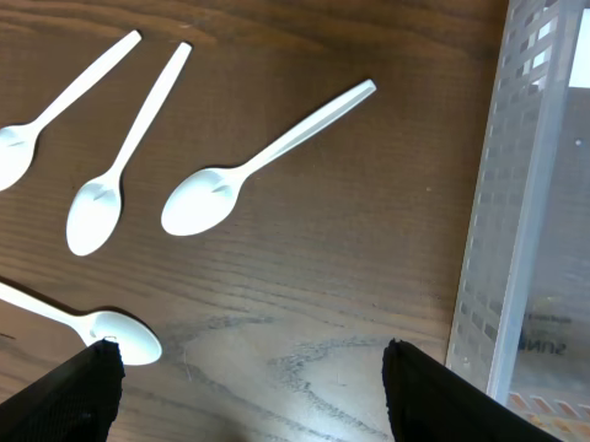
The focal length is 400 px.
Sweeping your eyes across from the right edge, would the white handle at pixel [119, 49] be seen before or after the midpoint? after
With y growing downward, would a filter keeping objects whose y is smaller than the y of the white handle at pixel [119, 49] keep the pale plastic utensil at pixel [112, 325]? no
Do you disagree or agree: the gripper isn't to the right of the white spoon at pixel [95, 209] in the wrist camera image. disagree
